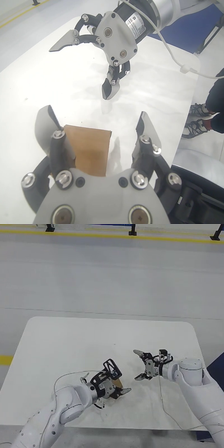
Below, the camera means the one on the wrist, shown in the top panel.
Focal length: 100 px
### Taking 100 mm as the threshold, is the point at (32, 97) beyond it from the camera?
yep

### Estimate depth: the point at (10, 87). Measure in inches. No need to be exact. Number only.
11

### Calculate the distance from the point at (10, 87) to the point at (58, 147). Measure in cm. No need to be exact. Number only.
37

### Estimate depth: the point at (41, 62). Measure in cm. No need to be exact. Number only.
33

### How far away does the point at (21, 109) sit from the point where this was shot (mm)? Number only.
259

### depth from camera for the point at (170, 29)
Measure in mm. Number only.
452

